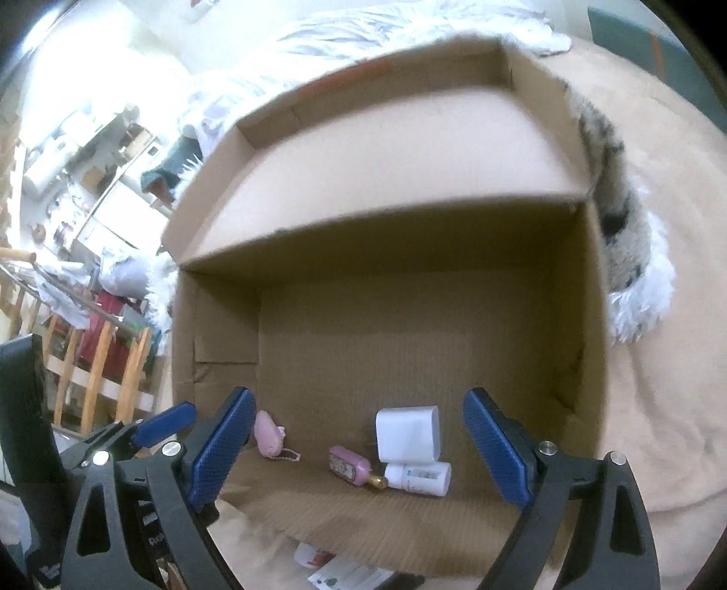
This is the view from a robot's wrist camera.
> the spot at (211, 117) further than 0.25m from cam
yes
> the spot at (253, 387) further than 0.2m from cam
yes
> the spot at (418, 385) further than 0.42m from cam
no
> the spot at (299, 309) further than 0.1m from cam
yes
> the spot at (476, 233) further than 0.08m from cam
yes
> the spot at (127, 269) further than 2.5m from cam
no
